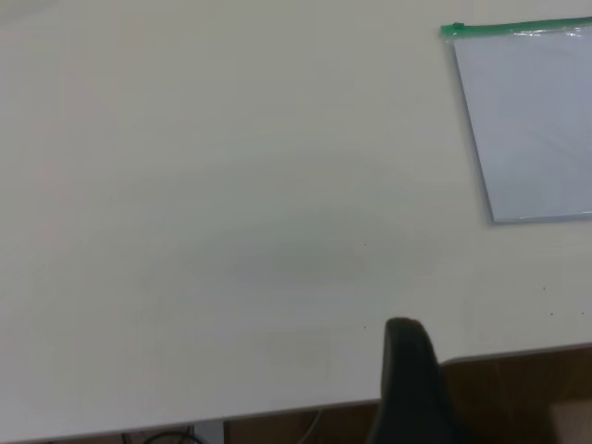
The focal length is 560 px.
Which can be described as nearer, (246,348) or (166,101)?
(246,348)

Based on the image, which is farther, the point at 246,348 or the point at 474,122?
the point at 474,122

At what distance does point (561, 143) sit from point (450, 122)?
10.3cm

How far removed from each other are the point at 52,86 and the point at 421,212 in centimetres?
39.7

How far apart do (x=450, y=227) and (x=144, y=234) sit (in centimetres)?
27.6

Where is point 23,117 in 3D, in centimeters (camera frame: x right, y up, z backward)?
(-28.0, 11.3, -57.5)

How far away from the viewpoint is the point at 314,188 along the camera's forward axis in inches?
20.91

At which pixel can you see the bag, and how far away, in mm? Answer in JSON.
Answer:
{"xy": [536, 121], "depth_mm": 551}

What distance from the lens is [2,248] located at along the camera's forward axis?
514 mm

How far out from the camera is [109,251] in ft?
1.672

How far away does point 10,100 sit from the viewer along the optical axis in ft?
1.920

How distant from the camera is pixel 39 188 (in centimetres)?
54.0

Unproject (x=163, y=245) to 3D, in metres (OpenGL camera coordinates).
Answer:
(-0.125, -0.015, -0.510)

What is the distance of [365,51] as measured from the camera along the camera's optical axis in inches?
23.56

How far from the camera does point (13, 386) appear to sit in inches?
18.18

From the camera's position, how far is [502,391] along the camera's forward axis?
1185 mm

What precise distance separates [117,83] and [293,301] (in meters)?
0.300

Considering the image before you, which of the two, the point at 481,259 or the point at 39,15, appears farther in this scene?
the point at 39,15
